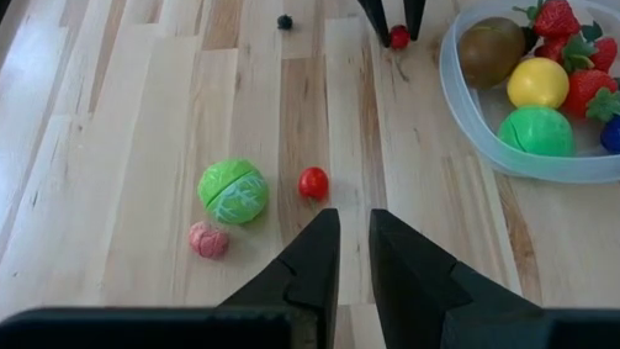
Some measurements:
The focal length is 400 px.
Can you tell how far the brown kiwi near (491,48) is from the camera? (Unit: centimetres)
Around 31.4 centimetres.
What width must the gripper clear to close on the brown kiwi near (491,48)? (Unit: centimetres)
Roughly 5.2 centimetres.
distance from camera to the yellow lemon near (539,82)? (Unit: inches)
It's roughly 12.2 inches from the lens.
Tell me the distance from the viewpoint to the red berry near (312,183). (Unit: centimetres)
Around 30.1 centimetres.
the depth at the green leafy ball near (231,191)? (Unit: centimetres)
About 27.9 centimetres.
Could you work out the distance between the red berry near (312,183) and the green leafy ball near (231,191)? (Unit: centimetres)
Approximately 6.0 centimetres.
